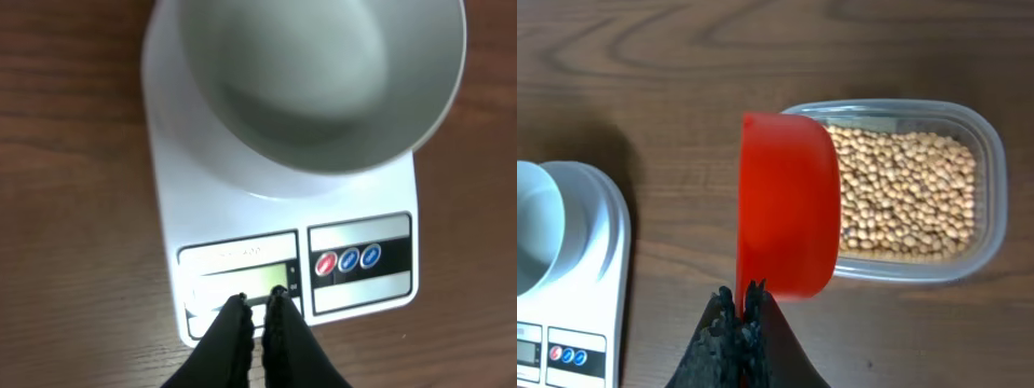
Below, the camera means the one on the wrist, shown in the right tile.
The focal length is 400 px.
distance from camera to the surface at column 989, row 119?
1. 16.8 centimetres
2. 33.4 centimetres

2. 33.4 centimetres

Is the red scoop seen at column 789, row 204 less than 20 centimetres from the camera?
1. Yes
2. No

1. Yes

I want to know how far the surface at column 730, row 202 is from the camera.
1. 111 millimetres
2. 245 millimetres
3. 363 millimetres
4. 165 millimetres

3. 363 millimetres

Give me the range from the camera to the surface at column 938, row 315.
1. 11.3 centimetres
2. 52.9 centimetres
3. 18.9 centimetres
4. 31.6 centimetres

4. 31.6 centimetres

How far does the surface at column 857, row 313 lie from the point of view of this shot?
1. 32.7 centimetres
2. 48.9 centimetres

1. 32.7 centimetres

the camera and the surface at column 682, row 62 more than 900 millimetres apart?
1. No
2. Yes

1. No

